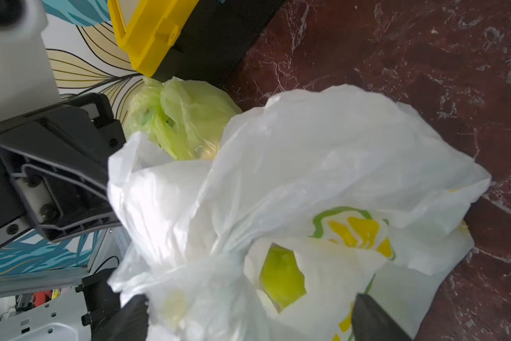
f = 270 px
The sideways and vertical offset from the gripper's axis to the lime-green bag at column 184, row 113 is 0.09m left and 0.03m down.
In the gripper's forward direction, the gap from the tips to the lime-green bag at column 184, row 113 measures 0.28m.
